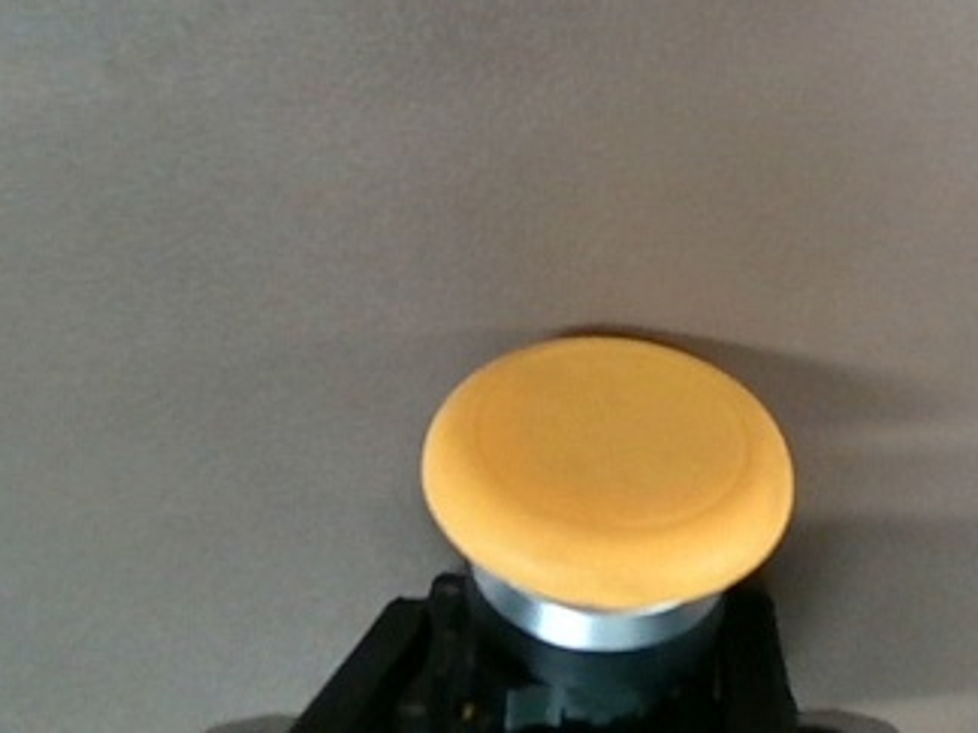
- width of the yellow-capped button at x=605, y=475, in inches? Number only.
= 1.5
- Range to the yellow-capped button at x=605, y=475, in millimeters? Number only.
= 118
